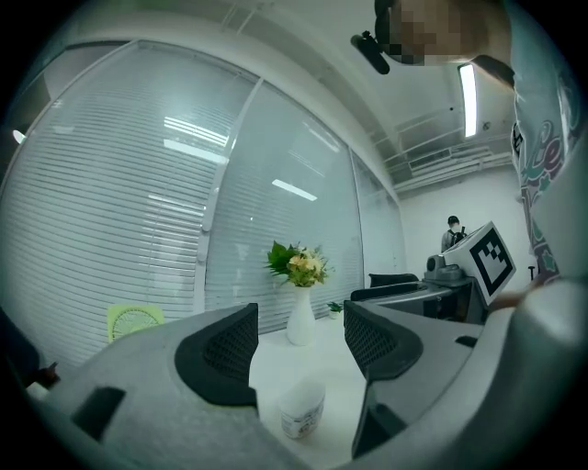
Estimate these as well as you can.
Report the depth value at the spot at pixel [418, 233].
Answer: 2352 millimetres.
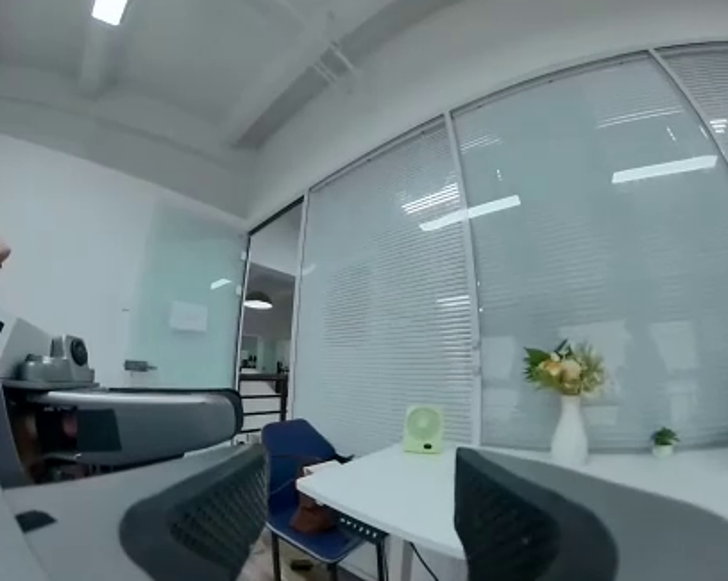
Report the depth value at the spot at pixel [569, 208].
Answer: 831 millimetres.
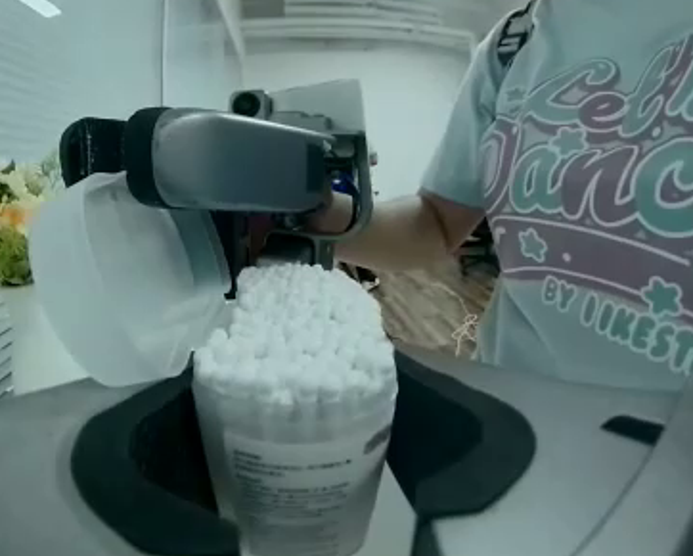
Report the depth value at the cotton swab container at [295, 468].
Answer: 74 millimetres.
